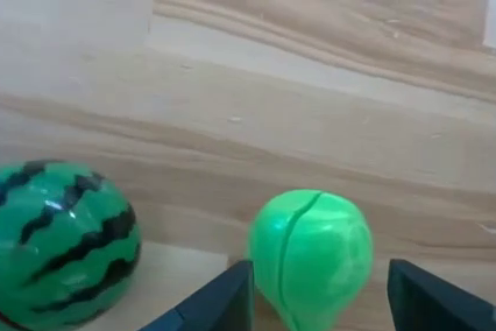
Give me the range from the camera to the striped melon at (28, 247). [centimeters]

The striped melon at (28, 247) sits about 11.6 cm away.

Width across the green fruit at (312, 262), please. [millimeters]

I'd estimate 48 mm.

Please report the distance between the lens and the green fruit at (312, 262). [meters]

Roughly 0.131 m from the viewpoint.

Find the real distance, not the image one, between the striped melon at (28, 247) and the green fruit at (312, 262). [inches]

3.6 in

